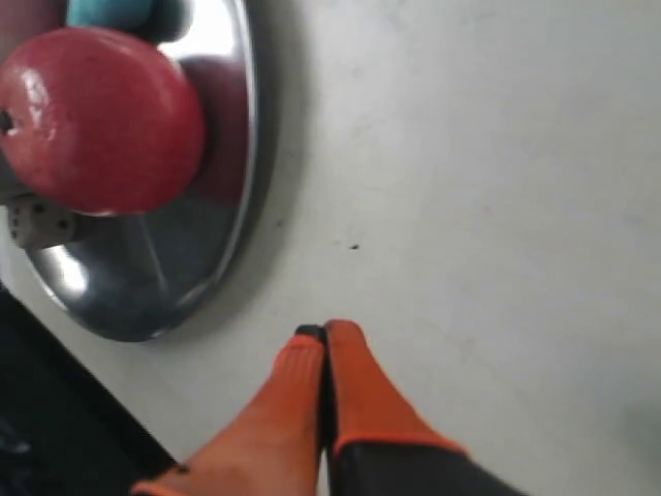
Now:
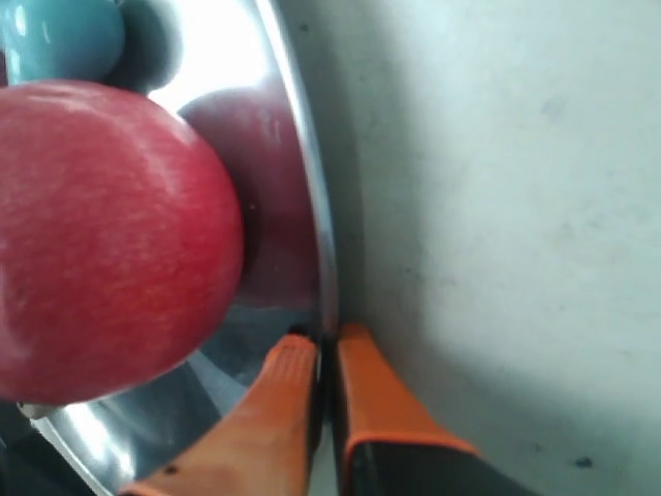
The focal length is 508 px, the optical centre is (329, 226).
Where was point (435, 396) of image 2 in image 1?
[296, 221]
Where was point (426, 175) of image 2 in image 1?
[305, 101]
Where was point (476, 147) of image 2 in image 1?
[327, 88]
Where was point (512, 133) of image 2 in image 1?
[342, 83]
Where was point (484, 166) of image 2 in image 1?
[330, 98]
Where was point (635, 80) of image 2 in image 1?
[384, 64]
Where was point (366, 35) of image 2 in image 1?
[288, 27]
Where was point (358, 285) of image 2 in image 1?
[267, 161]
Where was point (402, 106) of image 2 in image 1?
[299, 65]
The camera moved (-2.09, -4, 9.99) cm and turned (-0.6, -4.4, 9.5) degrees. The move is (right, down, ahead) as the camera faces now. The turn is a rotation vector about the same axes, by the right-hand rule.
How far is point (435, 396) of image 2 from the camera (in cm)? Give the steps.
In image 1: (296, 221)
Lens distortion: small
With the camera's turn undone = (296, 221) rotated by (0.6, 4.4, -9.5) degrees = (334, 218)
Disparity in y = 218 - 396 = -178 px
Pixels from centre = 218 - 226 = -8 px
Depth = (focal length * move down - pixels from centre * move ahead) / disparity = (508 * (-4) - (-8) * 9.99) / (-178) = (-2032 - (-79.92)) / (-178) = -1952.08 / (-178) = 11.0 cm
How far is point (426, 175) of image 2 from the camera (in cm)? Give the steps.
In image 1: (305, 101)
Lens distortion: small
With the camera's turn undone = (305, 101) rotated by (0.6, 4.4, -9.5) degrees = (323, 98)
Disparity in x = 323 - 426 = -103 px
Pixels from centre = 323 - 329 = -6 px
Depth = (focal length * move right - pixels from centre * move ahead) / disparity = (508 * (-2.09) - (-6) * 9.99) / (-103) = (-1061.72 - (-59.94)) / (-103) = -1001.78 / (-103) = 9.7 cm
